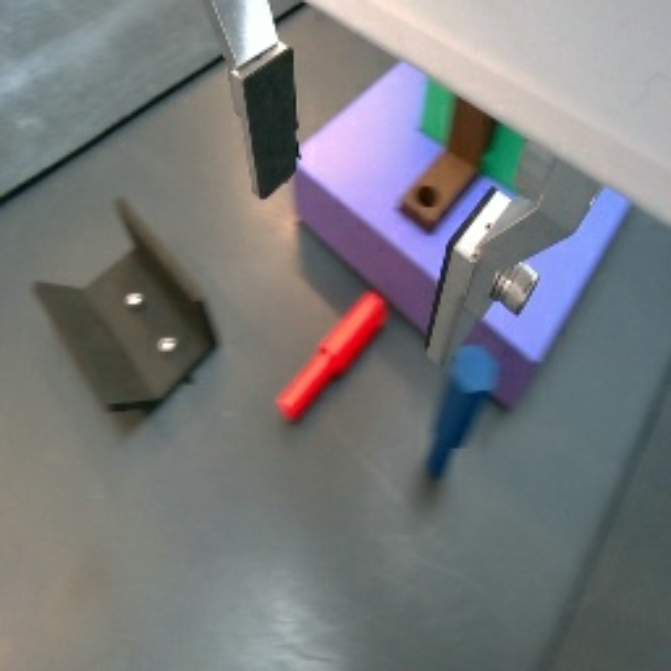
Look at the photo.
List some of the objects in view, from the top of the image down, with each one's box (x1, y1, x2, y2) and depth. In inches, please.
purple block: [296, 63, 629, 406], 13.3 in
green block: [422, 79, 524, 191], 12.6 in
brown plastic part: [401, 97, 495, 231], 12.5 in
black metal bracket: [34, 202, 218, 412], 13.2 in
red plastic peg: [275, 291, 388, 419], 12.0 in

